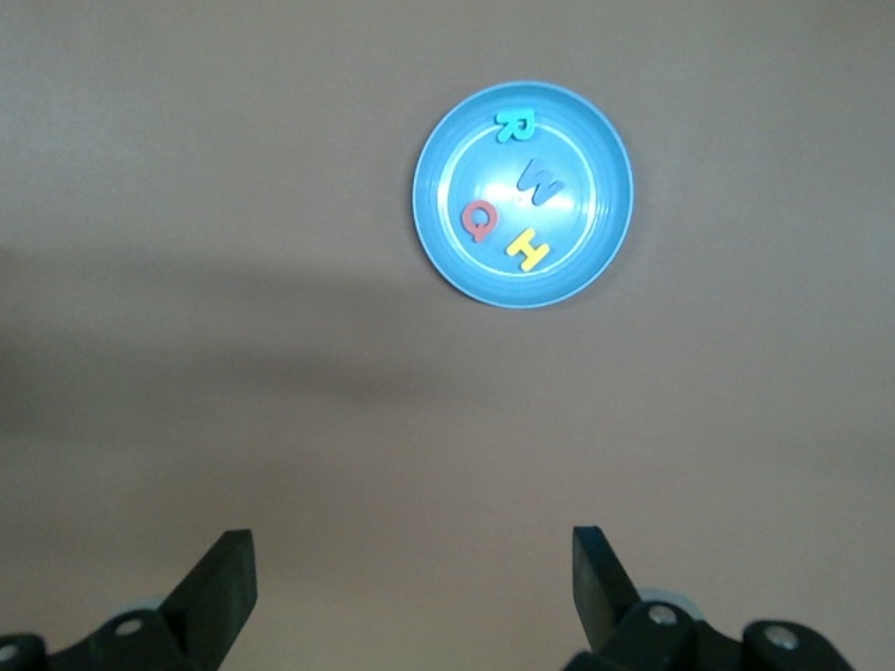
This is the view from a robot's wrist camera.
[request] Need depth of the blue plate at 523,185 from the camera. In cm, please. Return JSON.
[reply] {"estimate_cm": 49.5}
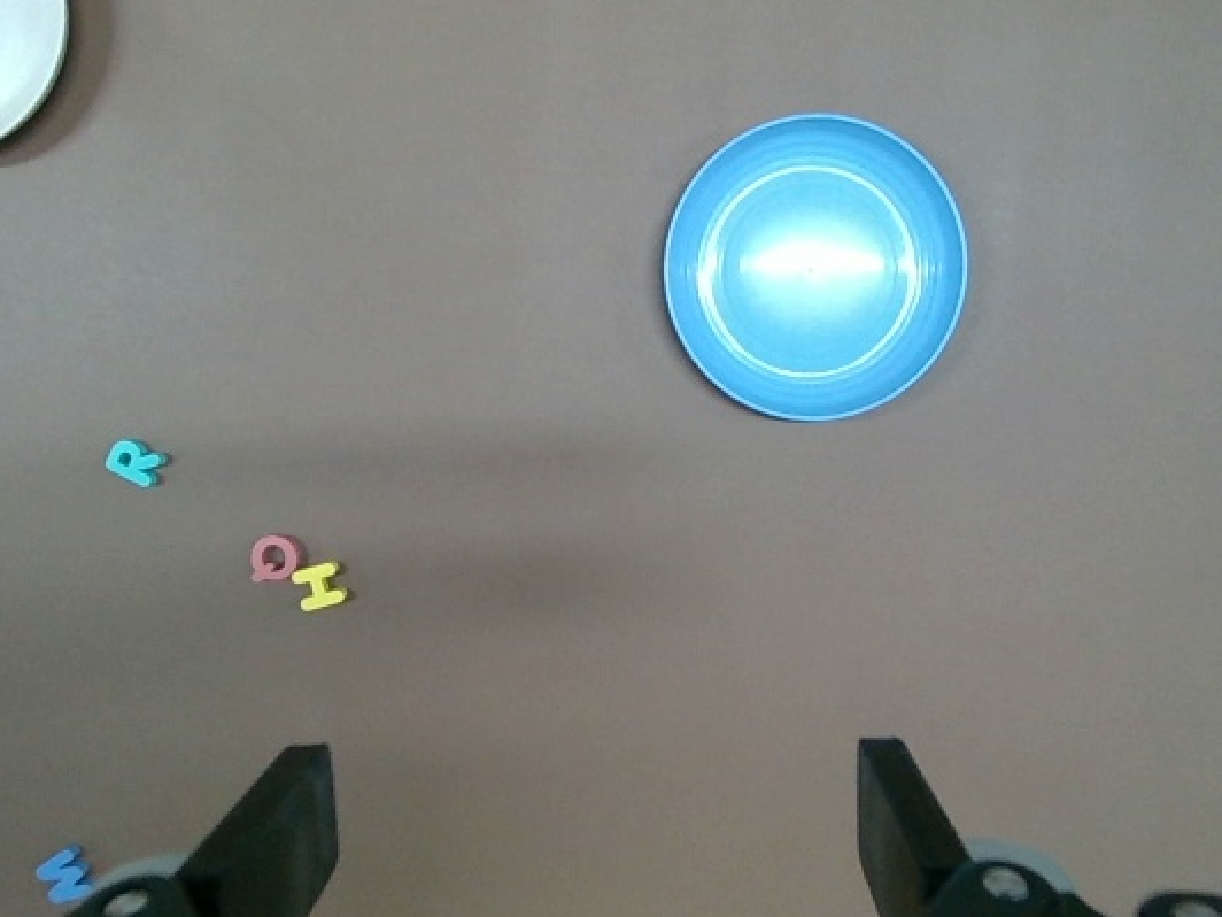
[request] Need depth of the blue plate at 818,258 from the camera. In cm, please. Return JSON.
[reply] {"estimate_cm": 59.5}
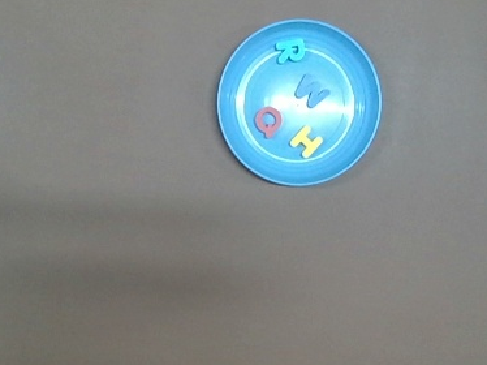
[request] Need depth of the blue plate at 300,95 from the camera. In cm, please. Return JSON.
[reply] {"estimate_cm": 62.1}
